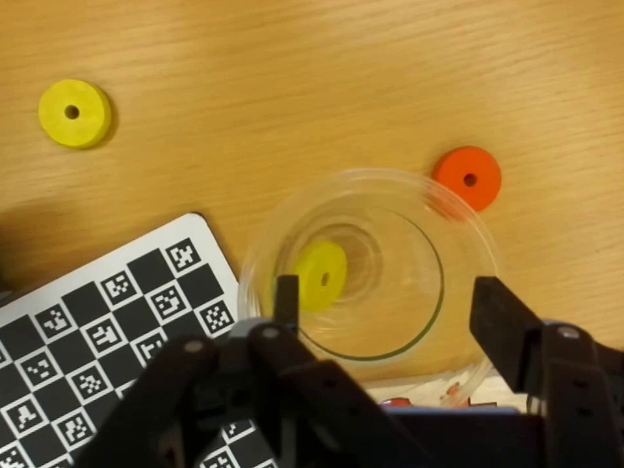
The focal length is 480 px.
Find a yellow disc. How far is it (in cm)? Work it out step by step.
Location: (75, 108)
Endpoints: (40, 102), (109, 125)
Apparent size = √((109 − 40)² + (125 − 102)²) = 73 px
Physical size ≈ 3.7 cm
Depth = focal length × physical size ÷ apparent size = 480 × 3.7 ÷ 73 = 24.3 cm
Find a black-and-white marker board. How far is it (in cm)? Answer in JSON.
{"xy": [2, 395], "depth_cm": 26.5}
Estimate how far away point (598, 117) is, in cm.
26.9
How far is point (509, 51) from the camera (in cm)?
26.4
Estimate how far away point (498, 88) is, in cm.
26.6
